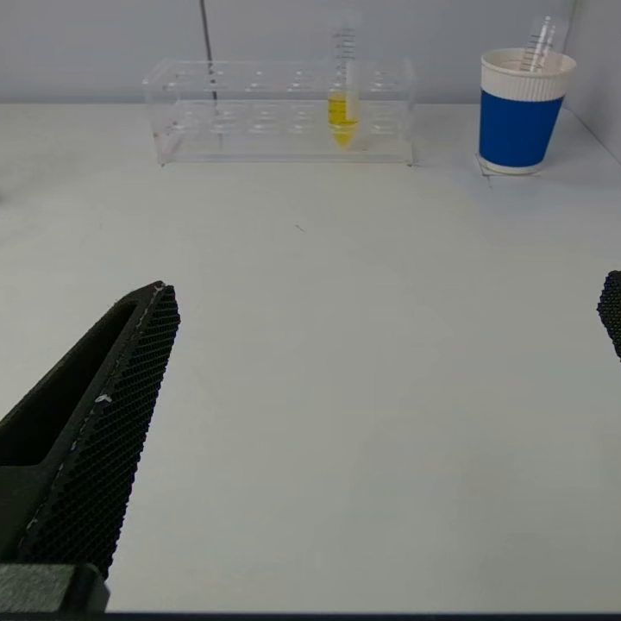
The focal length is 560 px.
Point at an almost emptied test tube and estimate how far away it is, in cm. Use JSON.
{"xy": [343, 104], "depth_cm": 49.6}
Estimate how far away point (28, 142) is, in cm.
56.5
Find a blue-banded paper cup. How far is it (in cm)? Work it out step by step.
Position in the image: (523, 96)
Endpoints: (525, 173), (528, 70)
Apparent size = sqrt((528 - 525)^2 + (173 - 70)^2) = 103 px
Physical size ≈ 8.9 cm
Depth = focal length * physical size / apparent size = 560 * 8.9 / 103 = 48.4 cm
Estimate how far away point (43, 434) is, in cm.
8.7
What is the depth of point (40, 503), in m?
0.071
